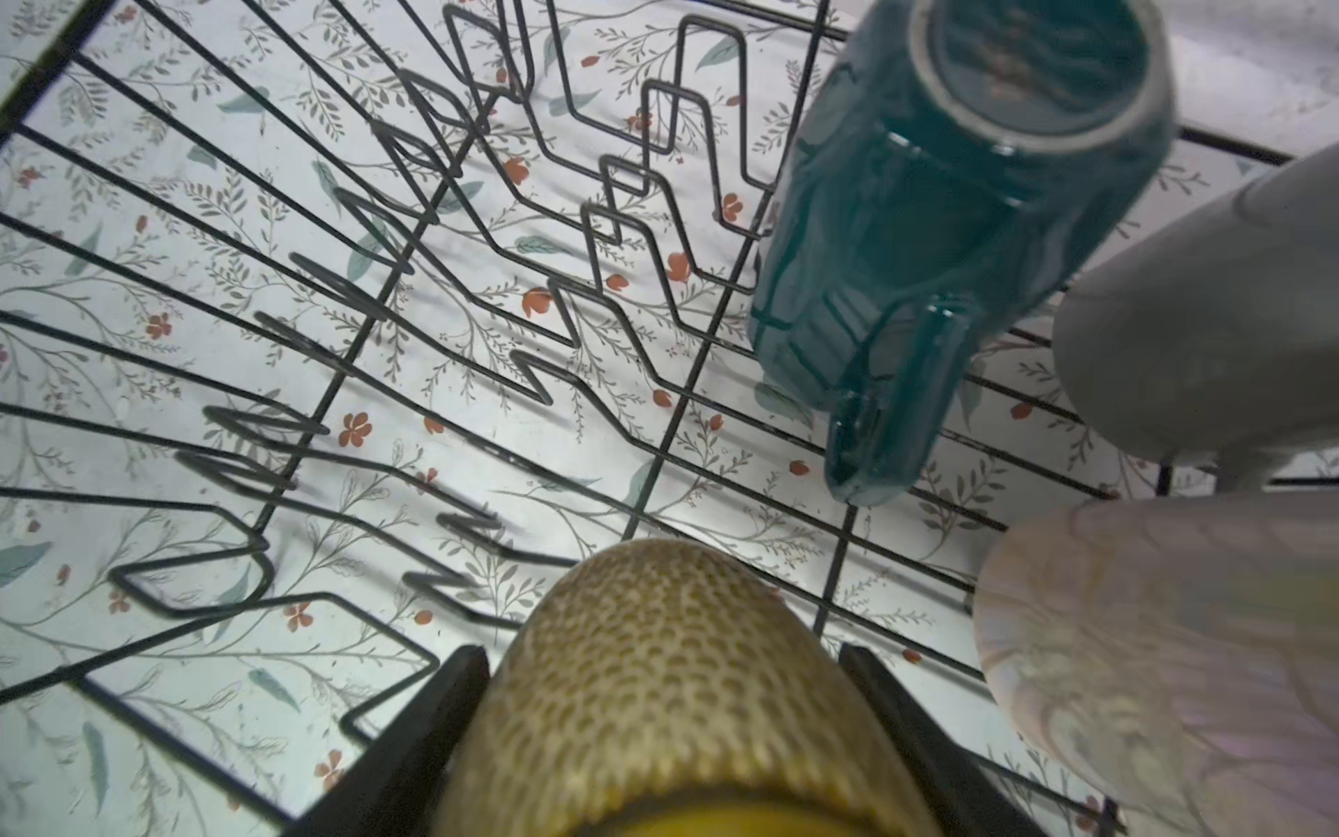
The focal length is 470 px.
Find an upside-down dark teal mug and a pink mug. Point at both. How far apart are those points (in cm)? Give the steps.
Upside-down dark teal mug: pixel (942, 218), depth ≈ 9.9 cm
Pink mug: pixel (1160, 652), depth ≈ 10.6 cm
Gap in the image plane ≈ 10.4 cm
Depth gap = 10.6 − 9.9 = 0.7 cm
Straight-line distance = √(gap in the image plane² + depth gap²) = √(10.4² + 0.7²) = 10.4 cm
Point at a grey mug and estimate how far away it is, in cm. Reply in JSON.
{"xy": [1196, 325], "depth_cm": 14.5}
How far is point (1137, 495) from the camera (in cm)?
20.3
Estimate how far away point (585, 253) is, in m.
0.242
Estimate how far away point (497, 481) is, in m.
0.219
